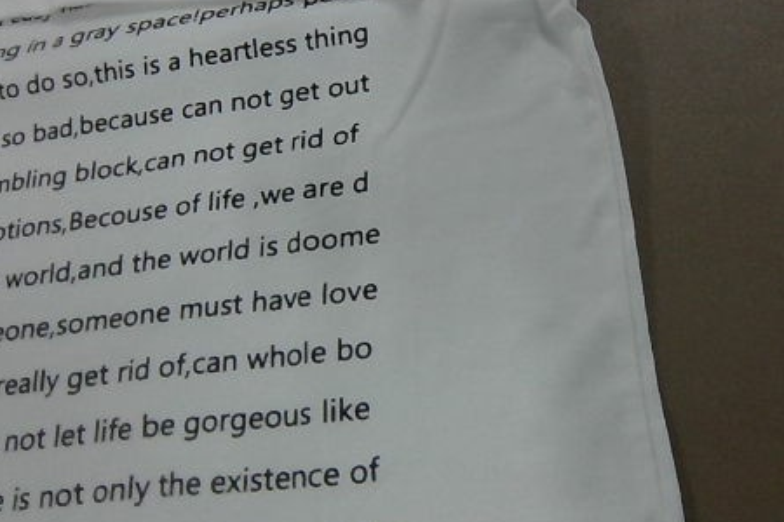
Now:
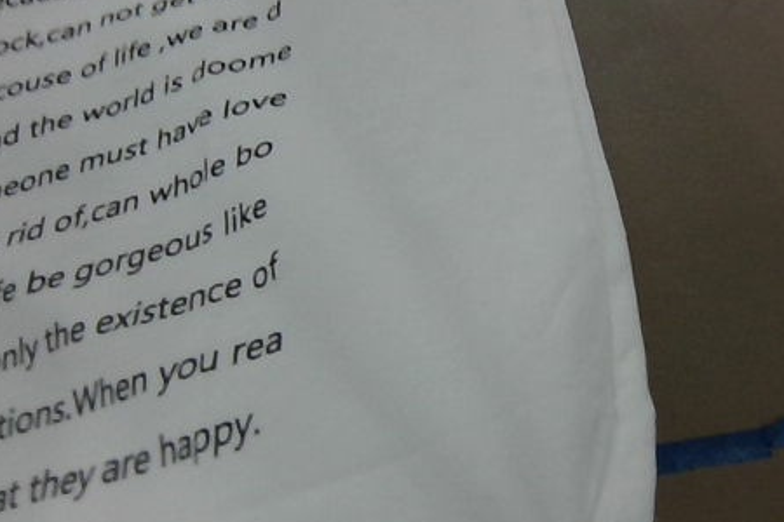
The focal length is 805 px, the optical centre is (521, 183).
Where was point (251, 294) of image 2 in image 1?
[350, 486]
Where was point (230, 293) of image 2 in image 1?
[329, 480]
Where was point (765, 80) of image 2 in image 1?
out of view
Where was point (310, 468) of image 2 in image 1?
out of view
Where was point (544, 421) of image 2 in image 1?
out of view
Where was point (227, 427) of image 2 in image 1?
out of view
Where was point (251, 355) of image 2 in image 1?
out of view
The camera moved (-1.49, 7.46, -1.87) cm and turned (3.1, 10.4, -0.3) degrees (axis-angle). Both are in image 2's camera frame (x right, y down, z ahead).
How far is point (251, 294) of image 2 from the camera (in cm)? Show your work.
Same point in image 1: (350, 486)
Lens distortion: small
Corrected for the turn = (350, 486) rotated by (-3.1, -10.4, 0.3) degrees = (181, 555)
Disparity in y = 555 − 294 = 261 px
Pixels from centre = 555 − 183 = 372 px
Depth = (focal length × move down − pixels from centre × move ahead) / disparity = (805 × 7.46 − 372 × (-1.87)) / 261 = (6005.3 − (-695.64)) / 261 = 6700.94 / 261 = 25.7 cm
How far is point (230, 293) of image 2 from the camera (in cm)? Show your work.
Same point in image 1: (329, 480)
Lens distortion: small
Corrected for the turn = (329, 480) rotated by (-3.1, -10.4, 0.3) degrees = (157, 550)
Disparity in y = 550 − 293 = 257 px
Pixels from centre = 550 − 183 = 367 px
Depth = (focal length × move down − pixels from centre × move ahead) / disparity = (805 × 7.46 − 367 × (-1.87)) / 257 = (6005.3 − (-686.29)) / 257 = 6691.59 / 257 = 26.0 cm
